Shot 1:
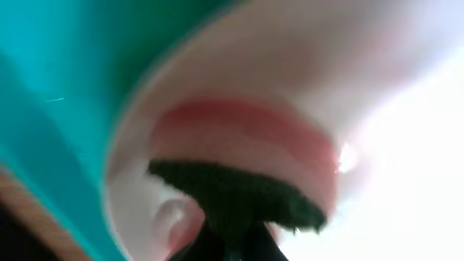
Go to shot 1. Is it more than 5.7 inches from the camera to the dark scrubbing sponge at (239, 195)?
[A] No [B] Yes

[A]

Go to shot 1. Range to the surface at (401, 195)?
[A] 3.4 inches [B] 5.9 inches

[A]

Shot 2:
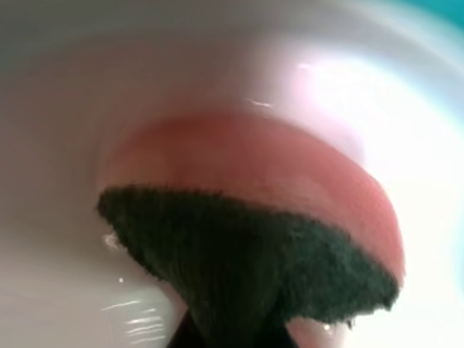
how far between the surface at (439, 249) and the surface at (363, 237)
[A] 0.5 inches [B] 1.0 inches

[B]

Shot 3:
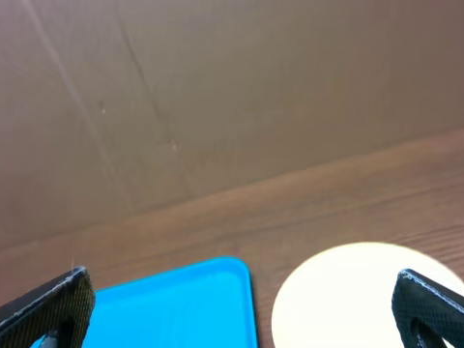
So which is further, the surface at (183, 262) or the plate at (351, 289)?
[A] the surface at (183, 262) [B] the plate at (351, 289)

[A]

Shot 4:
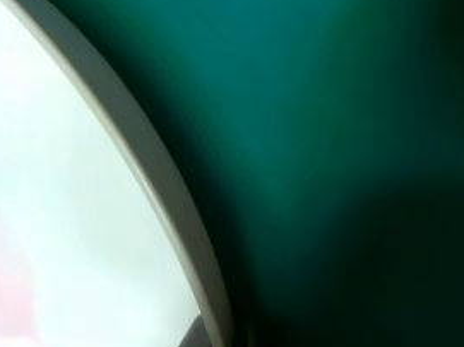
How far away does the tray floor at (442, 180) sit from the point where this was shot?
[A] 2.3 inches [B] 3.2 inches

[B]

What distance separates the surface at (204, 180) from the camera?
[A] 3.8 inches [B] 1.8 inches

[A]

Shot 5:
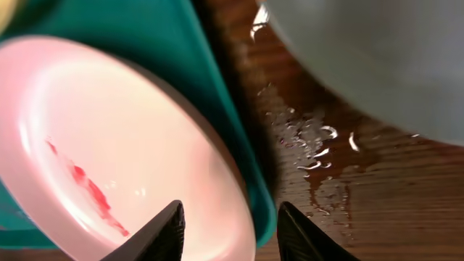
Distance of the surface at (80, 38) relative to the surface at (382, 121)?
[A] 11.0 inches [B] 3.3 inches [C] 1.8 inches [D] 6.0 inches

[D]

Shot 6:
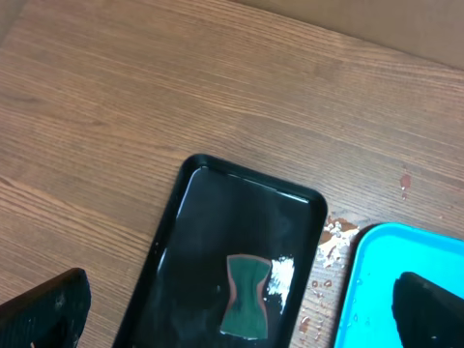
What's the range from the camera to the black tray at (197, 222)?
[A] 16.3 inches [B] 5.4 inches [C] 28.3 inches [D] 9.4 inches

[A]

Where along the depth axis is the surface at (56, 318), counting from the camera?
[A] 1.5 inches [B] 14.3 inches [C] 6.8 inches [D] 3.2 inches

[D]

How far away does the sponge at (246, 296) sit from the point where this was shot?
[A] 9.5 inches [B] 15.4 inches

[B]

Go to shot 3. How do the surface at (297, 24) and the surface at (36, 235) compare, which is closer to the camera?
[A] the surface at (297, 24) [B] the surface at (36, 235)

[A]

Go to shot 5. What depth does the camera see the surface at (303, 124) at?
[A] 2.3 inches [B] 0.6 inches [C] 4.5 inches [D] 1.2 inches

[C]

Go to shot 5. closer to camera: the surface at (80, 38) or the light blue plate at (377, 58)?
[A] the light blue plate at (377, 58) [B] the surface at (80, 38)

[A]

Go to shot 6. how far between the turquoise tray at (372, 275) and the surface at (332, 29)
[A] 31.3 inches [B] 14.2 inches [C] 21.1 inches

[B]

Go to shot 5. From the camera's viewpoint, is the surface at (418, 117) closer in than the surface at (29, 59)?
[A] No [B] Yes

[B]

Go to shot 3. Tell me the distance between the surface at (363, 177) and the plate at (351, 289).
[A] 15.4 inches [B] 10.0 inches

[B]

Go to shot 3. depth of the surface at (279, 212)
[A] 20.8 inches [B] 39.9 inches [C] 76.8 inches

[A]

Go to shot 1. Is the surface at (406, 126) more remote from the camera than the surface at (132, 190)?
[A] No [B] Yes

[A]

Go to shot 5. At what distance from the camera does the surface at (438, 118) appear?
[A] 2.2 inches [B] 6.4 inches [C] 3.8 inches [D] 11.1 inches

[C]

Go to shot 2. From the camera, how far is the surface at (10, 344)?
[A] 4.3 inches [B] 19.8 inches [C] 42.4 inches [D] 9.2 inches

[A]

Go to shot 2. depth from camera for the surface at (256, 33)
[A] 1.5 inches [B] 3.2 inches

[B]

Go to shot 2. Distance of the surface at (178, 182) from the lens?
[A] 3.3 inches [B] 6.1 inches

[A]

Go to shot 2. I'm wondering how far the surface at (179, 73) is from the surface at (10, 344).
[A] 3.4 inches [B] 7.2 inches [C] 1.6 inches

[A]

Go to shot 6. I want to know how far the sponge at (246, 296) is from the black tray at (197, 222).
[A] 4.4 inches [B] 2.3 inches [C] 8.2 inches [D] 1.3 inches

[A]

